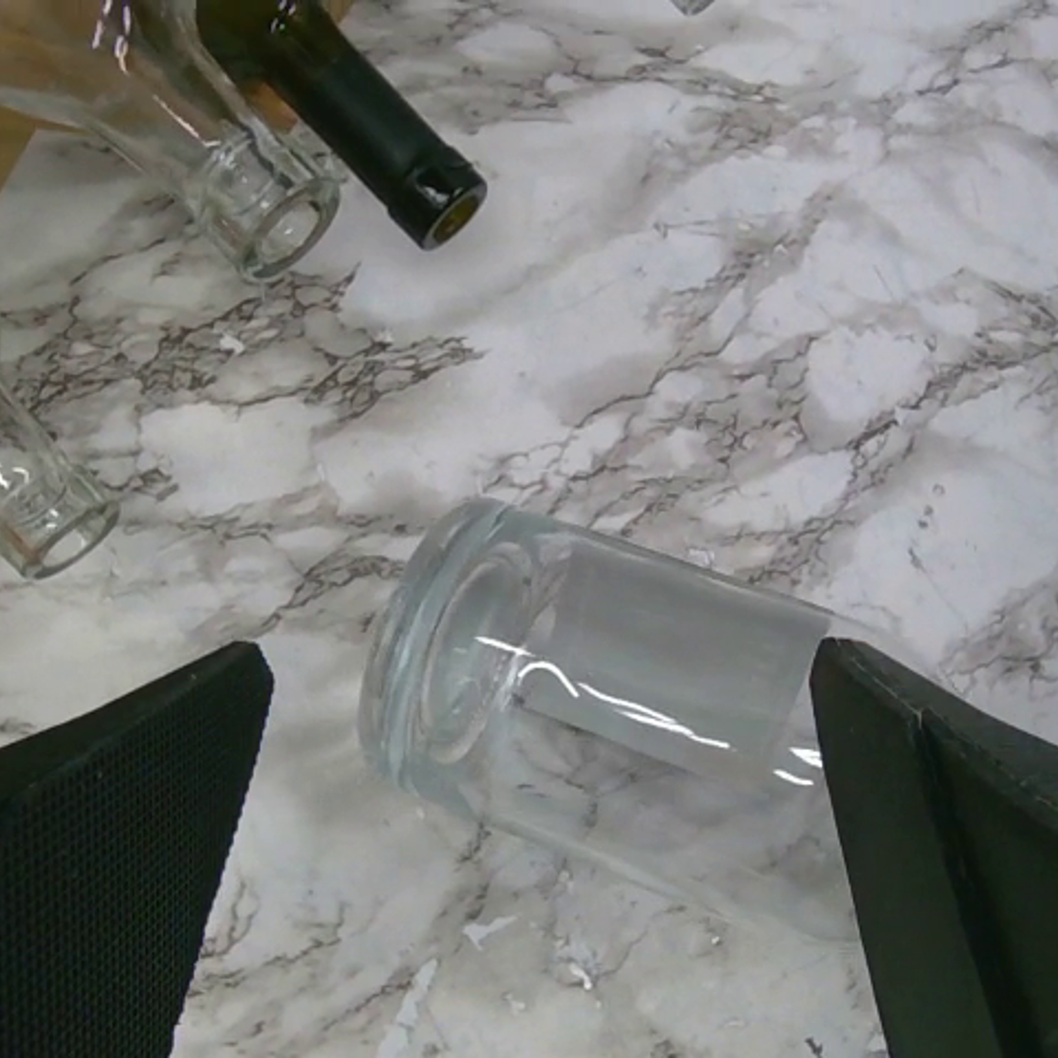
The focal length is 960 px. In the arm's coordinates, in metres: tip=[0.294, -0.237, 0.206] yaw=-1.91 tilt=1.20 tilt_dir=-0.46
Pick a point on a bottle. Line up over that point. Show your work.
Bottle: at (281, 45)
Where the gripper would land: (391, 759)
Error right in the picture ≈ -0.055 m
Error up in the picture ≈ 0.203 m
Picture right, in the arm's axes = (cos(yaw), sin(yaw)) = (cos(-1.91), sin(-1.91)) = (-0.333, -0.943)
Picture up, in the arm's axes = (-sin(yaw), cos(yaw)) = (0.943, -0.333)
Move = error right * picture right + error up * picture up = -0.055 * (-0.333, -0.943) + 0.203 * (0.943, -0.333) = (0.210, -0.016) m
Goal = tip + move = (0.294, -0.237) + (0.210, -0.016) = (0.504, -0.253) m
Length of the move = sqrt(0.210^2 + (-0.016)^2) = 0.211 m
Lined up before the move (within 0.02 m)? 0.211 >= 0.02, so no
